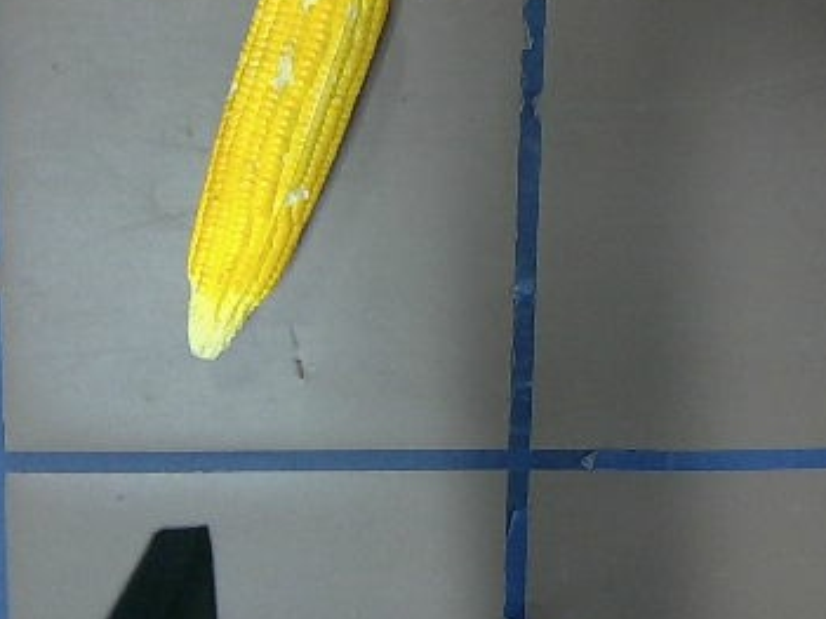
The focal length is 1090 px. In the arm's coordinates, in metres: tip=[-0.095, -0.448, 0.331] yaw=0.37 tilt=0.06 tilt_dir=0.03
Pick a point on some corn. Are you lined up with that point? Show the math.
Corn: at (318, 17)
Spot straight below the gripper: (437, 190)
Offset right in the picture ~ -0.049 m
Offset up in the picture ~ 0.079 m
Picture right, in the arm's axes = (cos(yaw), sin(yaw)) = (cos(0.37), sin(0.37)) = (0.932, 0.362)
Picture up, in the arm's axes = (-sin(yaw), cos(yaw)) = (-0.362, 0.932)
Move = offset right * picture right + offset up * picture up = -0.049 * (0.932, 0.362) + 0.079 * (-0.362, 0.932) = (-0.074, 0.056) m
Goal = tip + move = (-0.095, -0.448) + (-0.074, 0.056) = (-0.169, -0.392) m
Distance to move = sqrt((-0.074)**2 + 0.056**2) = 0.093 m
Lined up (within 0.02 m)? 0.093 >= 0.02, so no
